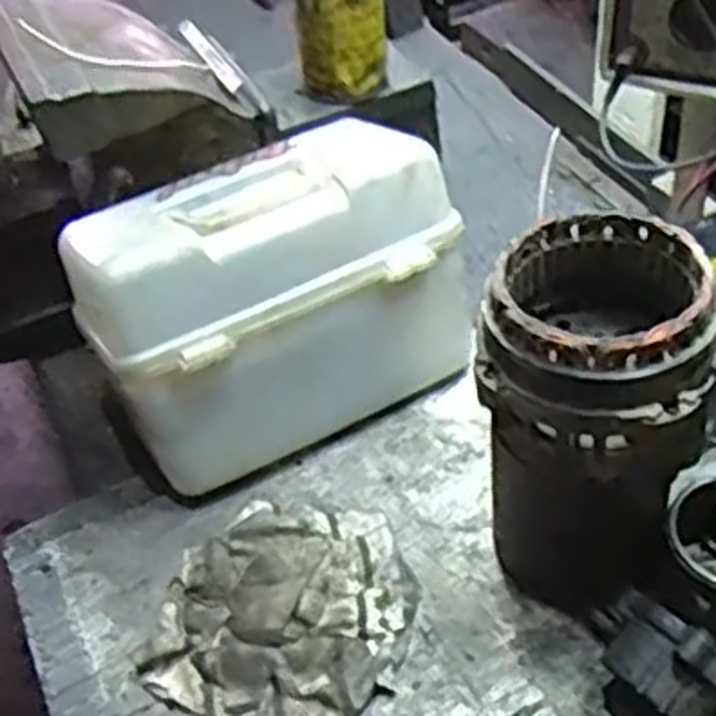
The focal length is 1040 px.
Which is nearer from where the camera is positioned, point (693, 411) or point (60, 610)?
point (693, 411)

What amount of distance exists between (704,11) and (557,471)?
0.962ft

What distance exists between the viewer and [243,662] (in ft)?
2.172

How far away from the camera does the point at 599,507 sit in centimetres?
58.7

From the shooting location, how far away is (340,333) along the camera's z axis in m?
0.741

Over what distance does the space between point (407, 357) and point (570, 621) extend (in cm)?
22.0

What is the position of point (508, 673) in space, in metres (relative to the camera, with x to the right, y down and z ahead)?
(0.094, 0.197, 0.654)

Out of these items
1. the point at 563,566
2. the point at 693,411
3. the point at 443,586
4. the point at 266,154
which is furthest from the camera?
the point at 266,154

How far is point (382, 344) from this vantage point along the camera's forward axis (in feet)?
2.482

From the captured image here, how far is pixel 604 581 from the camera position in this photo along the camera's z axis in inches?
25.09

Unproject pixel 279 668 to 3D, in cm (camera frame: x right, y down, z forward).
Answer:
(-5.0, 19.5, 65.8)

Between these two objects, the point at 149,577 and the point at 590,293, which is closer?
the point at 590,293

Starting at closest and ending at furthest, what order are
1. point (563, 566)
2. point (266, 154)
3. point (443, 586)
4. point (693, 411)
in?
point (693, 411) < point (563, 566) < point (443, 586) < point (266, 154)

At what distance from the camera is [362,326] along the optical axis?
746 mm

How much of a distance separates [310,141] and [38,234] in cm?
23.5

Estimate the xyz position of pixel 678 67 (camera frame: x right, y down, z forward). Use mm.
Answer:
(201, -182, 653)

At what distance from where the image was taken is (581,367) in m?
0.521

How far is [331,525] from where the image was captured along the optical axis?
0.737m

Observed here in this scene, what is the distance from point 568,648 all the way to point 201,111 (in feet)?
1.603

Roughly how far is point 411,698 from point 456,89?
2.535 ft

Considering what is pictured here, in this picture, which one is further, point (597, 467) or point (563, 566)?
point (563, 566)

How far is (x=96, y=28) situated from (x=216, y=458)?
37.4 cm

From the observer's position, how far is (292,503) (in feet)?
2.460
